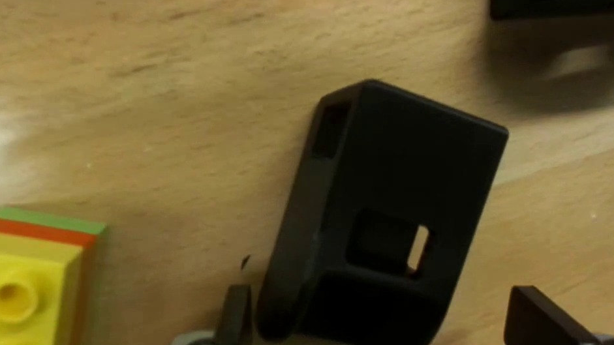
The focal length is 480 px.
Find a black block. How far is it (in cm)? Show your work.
Location: (400, 157)
Edge pixels: (336, 340), (421, 97)
Size in the image = √((421 - 336)² + (340 - 97)²) = 257 px
True size ≈ 7.3 cm
Distance from the camera = focal length × true size / size in the image = 480 × 7.3 / 257 = 13.6 cm
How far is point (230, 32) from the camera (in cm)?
15.1
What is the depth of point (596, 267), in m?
0.198
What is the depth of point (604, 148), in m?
0.189
